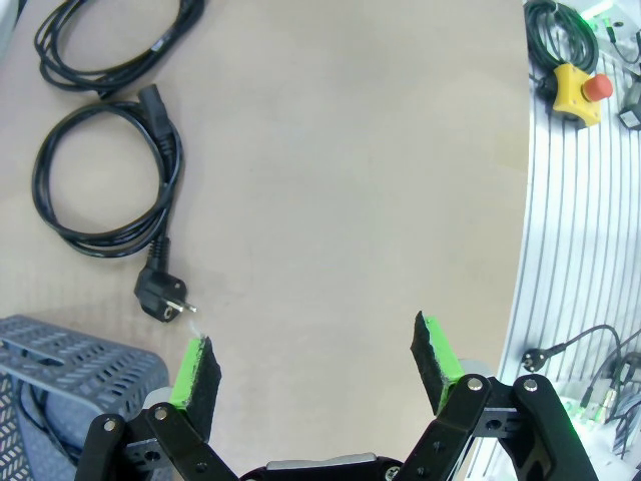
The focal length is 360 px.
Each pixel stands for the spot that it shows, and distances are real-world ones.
Tell me how far it is between point (279, 238) and point (305, 344).
Around 9.1 centimetres, point to point.
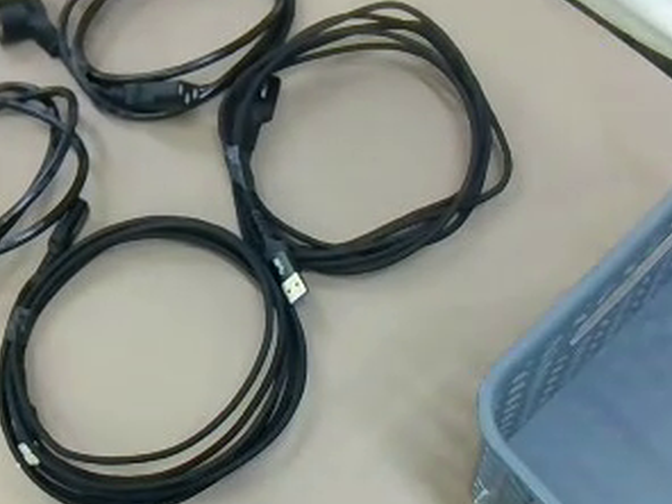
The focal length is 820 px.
Tell me how far it is between point (44, 284) and point (94, 171).
Around 8.5 centimetres, point to point.
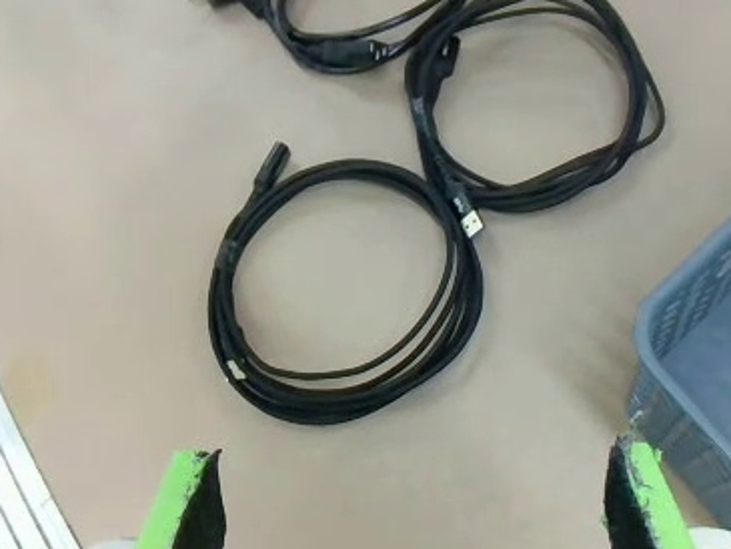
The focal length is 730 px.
Tell me how far it is between point (91, 13) and point (19, 75).
Around 8.5 centimetres, point to point.
